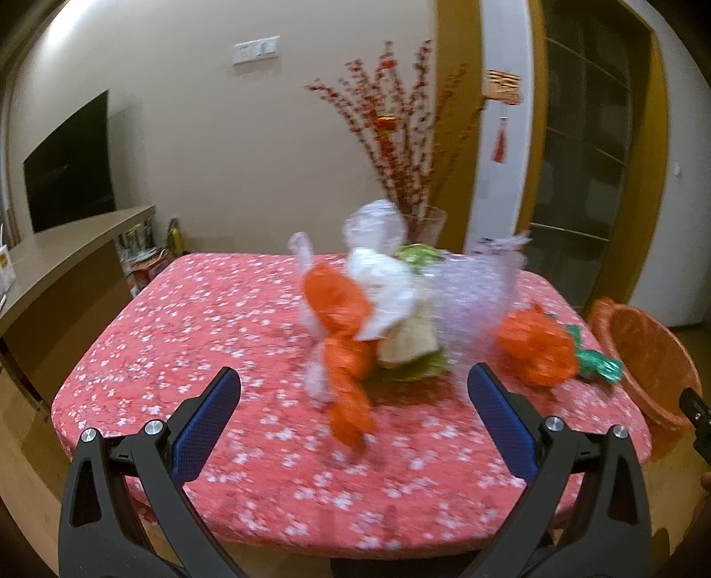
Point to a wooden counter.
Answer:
(66, 254)

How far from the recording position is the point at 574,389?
0.701 feet

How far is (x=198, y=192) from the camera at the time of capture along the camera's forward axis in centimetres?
90.2

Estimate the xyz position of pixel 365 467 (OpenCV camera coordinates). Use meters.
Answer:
(0.008, 0.129, 0.169)

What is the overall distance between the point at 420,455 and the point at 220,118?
1.072 m

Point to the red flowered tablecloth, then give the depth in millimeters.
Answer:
[213,329], 288 millimeters

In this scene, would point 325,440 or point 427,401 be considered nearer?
point 325,440

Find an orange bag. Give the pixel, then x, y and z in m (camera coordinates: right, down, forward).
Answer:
(533, 347), at (0.147, 0.047, 0.188)

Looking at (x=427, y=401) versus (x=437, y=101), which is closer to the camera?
(x=427, y=401)

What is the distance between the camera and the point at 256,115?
0.756 metres

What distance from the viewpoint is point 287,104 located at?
739 millimetres

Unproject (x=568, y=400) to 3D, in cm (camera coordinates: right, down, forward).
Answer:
(22.1, 11.5, 20.3)

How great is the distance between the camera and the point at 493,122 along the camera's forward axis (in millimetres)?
706

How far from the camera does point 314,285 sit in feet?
0.727

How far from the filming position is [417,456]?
0.176m

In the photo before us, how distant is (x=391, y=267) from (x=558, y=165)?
1370 mm

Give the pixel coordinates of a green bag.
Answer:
(598,362)

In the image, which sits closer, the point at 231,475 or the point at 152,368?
the point at 231,475

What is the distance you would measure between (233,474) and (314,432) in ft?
0.241

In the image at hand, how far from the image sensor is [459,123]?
71.9cm

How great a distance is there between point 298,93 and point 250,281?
71.3cm
